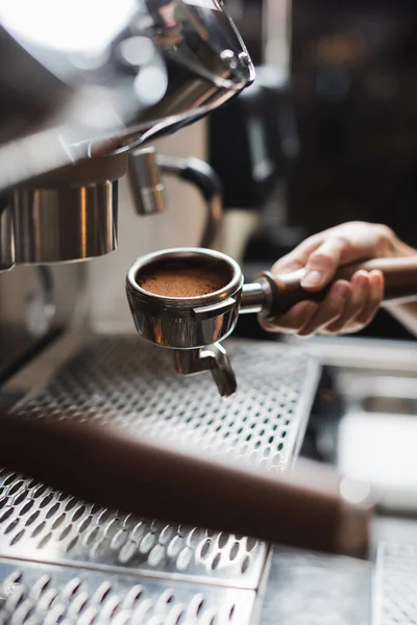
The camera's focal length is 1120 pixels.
Which one's nearer, the ground coffee or the metal grate at (188, 401)?
=> The ground coffee
Depth reading at the point at (243, 370)?
=> 93.6 cm
What depth would a depth sensor at the camera report for the point at (101, 122)?
=> 57.8 cm
Please estimate how far the ground coffee at (181, 282) lies from the metal grate at (188, 401).
=> 20.5 cm
What's the depth of the point at (301, 529) in this frame?
=> 47.2 cm
For this image, determine the depth of the point at (358, 372).
=> 98.7 cm
Straight-line distance, the point at (301, 529) to the point at (243, 370)?
=> 46.6 cm
